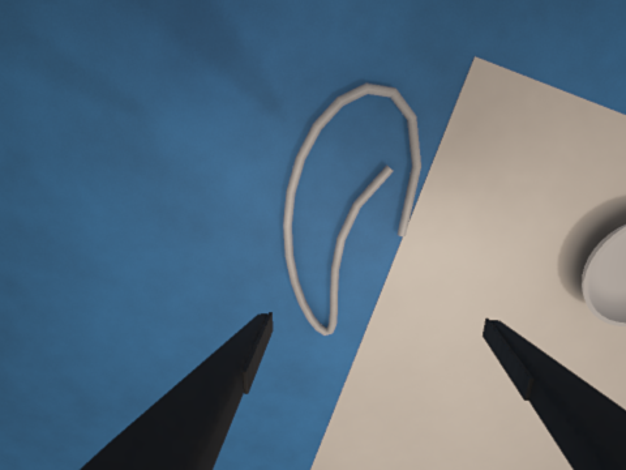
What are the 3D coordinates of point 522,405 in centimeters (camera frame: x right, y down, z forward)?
(17.6, 14.2, 24.2)

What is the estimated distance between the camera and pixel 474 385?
0.784 ft

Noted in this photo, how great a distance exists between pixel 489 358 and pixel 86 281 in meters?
0.296

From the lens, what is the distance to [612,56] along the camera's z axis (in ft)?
0.512

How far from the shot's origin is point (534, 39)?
0.158 meters

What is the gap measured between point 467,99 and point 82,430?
1.253 feet

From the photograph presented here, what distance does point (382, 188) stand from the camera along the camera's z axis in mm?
194

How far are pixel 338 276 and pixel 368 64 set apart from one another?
0.129 meters

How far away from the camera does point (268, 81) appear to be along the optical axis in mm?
180

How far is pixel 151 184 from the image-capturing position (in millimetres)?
208

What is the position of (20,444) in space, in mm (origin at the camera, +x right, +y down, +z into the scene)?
(-240, 175, 297)

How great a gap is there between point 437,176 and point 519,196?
0.182 feet

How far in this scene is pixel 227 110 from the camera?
18.8cm

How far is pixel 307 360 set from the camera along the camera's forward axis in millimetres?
244

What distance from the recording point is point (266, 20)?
0.559ft

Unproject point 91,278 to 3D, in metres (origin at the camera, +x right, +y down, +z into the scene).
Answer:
(-0.146, 0.029, 0.235)
